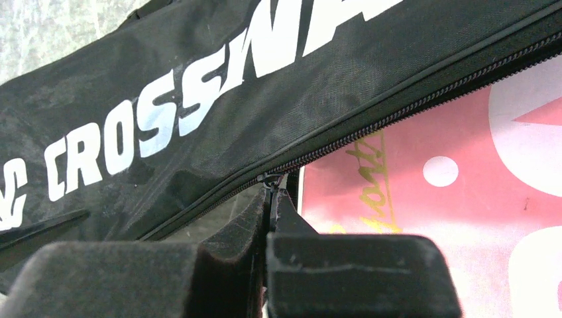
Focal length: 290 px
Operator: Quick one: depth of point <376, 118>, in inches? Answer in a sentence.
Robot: The distance between the lens and point <376, 118> is 4.7 inches.
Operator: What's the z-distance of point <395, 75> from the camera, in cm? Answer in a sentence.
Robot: In this image, the depth of point <395, 75> is roughly 11.7 centimeters.
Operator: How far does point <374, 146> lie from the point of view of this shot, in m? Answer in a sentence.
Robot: Point <374, 146> has a depth from the camera of 0.170 meters.
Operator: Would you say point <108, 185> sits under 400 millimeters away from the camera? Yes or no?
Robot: Yes.
